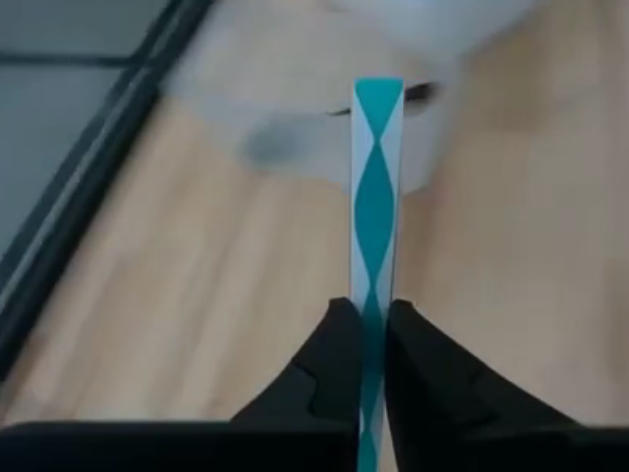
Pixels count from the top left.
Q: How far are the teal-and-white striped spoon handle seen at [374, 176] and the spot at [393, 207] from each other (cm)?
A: 0.7 cm
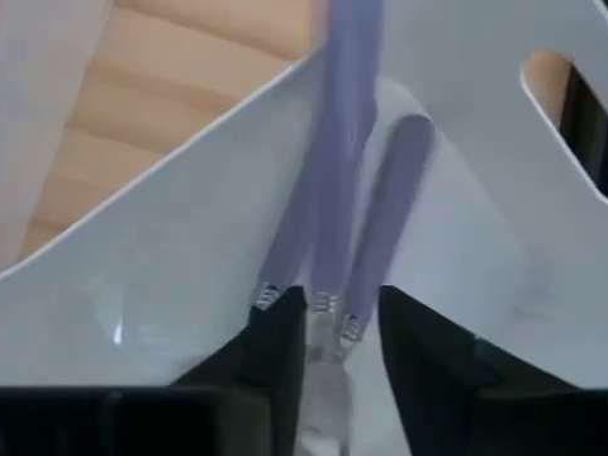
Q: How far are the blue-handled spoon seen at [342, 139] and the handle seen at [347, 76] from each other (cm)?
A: 2.7 cm
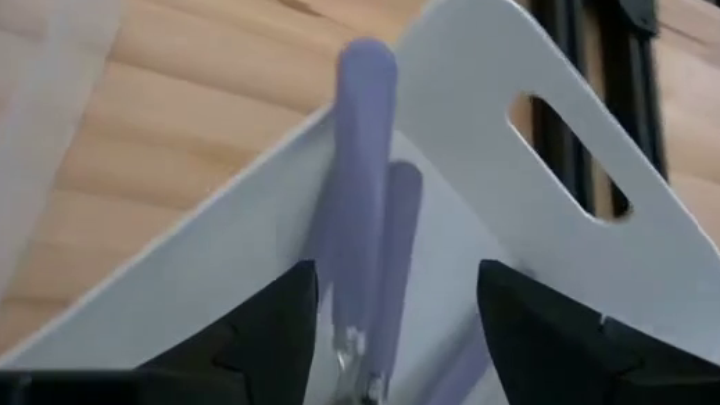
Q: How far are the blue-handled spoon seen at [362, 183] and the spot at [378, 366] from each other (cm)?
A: 7.6 cm
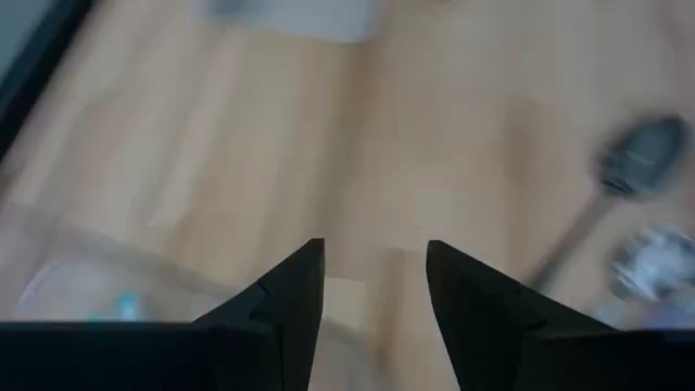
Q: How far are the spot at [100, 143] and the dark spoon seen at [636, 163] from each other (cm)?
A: 39.3 cm
